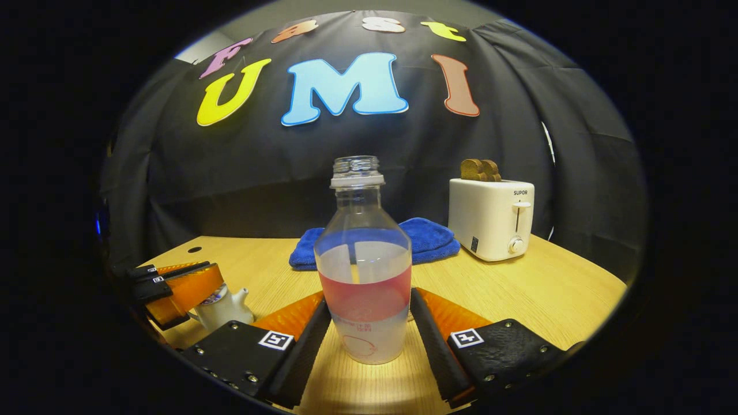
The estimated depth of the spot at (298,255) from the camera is 12.7 inches.
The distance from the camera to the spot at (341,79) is 15.5 inches.
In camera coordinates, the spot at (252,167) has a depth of 17.1 inches.
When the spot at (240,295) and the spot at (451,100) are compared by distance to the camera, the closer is the spot at (240,295).
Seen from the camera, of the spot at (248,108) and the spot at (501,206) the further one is the spot at (248,108).
